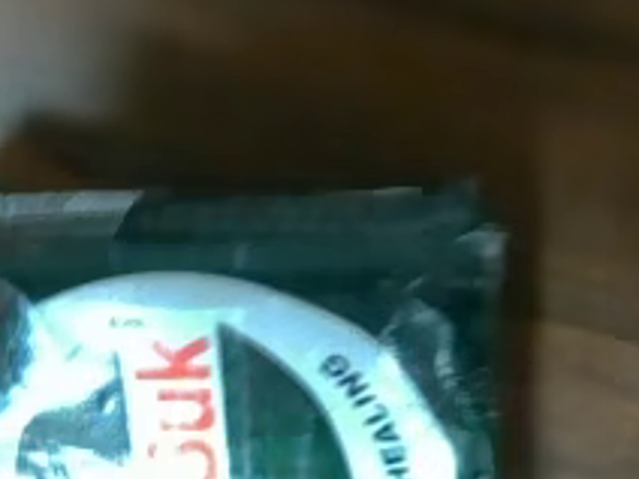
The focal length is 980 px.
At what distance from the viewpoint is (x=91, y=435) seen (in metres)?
0.089

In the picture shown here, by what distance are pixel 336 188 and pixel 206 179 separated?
0.015 meters

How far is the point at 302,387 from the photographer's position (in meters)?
0.088

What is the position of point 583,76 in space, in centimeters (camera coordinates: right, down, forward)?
(2.8, -1.7, 11.1)

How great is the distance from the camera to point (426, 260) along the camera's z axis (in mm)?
86

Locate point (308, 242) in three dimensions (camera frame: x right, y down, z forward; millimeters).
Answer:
(-1, 0, 86)

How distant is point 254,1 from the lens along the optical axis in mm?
108

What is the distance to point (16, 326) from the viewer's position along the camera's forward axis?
0.087 metres

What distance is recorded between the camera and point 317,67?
4.34 inches

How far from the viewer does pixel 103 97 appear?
111 millimetres

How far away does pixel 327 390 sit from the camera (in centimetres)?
8.8

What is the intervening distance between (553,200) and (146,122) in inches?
1.85

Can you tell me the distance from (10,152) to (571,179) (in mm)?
64

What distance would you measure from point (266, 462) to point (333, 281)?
1.9cm

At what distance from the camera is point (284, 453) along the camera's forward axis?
3.54 inches

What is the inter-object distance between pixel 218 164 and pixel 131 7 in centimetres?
2.0

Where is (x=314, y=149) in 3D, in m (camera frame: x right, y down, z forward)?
(-0.001, -0.010, 0.112)
